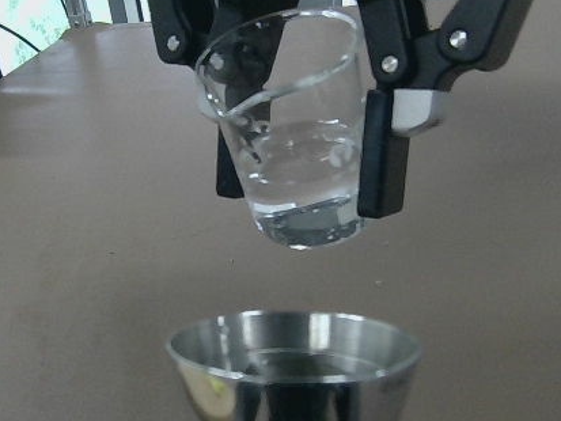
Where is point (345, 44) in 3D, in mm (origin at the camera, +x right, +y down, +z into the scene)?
(18, -46, 177)

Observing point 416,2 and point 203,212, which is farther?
point 203,212

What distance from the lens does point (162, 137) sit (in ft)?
2.17

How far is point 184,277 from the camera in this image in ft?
1.42

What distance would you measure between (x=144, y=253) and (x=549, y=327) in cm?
27.4

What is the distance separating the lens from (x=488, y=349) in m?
0.35

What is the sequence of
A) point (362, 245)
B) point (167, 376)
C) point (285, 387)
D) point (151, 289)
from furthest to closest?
point (362, 245)
point (151, 289)
point (167, 376)
point (285, 387)

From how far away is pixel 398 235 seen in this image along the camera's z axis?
1.500 ft

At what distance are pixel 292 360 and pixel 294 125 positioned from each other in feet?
0.23

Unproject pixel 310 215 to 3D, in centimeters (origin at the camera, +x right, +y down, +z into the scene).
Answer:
(0.8, 0.1, 18.0)

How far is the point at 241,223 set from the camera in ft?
1.61

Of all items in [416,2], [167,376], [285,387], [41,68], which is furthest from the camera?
[41,68]

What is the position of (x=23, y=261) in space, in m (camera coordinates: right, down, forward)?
(-0.196, 0.039, 0.470)

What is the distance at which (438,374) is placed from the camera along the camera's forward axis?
336 mm

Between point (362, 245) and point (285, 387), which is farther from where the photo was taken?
point (362, 245)

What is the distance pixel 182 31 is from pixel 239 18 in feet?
0.10

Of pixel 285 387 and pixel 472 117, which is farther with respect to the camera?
pixel 472 117

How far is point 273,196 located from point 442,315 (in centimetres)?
22.8

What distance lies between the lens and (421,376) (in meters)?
0.34

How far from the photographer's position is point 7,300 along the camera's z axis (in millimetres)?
425

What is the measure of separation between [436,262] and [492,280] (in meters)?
0.04

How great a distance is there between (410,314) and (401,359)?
0.27 m

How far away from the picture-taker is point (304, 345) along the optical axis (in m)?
0.13
